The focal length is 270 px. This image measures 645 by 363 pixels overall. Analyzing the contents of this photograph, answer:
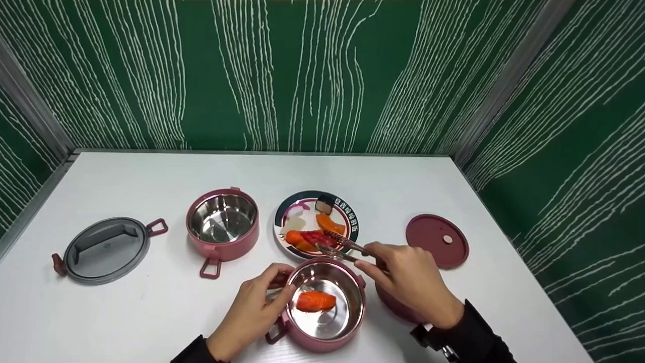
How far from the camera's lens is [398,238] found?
63.8cm

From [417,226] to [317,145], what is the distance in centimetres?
38.0

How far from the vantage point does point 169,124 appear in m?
0.730

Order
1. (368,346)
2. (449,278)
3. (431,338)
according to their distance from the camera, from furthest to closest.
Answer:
(449,278)
(368,346)
(431,338)

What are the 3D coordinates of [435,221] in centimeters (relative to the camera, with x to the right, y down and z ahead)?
(31.7, 9.6, 67.4)

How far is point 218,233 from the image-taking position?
0.594m

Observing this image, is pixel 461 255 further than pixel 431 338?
Yes

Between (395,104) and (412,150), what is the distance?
215mm

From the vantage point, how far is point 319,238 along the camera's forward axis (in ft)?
1.601

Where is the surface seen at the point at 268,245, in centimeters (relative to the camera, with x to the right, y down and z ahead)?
(-9.2, 13.7, 59.1)

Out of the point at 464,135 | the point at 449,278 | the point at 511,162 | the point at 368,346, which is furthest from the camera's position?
the point at 464,135

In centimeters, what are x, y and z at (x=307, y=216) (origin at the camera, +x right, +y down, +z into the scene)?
(-0.6, 8.0, 64.0)

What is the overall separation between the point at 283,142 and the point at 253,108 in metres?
0.146

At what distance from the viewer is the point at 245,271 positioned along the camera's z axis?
0.547 m

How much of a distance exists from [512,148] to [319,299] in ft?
2.189

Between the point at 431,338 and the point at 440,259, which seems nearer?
the point at 431,338

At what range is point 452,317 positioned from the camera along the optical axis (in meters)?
0.366

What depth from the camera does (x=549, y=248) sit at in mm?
635

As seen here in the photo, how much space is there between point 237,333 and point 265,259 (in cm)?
20.5

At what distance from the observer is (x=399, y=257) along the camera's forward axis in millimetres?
403

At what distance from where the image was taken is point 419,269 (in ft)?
1.296

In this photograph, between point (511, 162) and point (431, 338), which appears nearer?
point (431, 338)

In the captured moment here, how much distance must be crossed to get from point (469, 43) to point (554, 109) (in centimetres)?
25.2
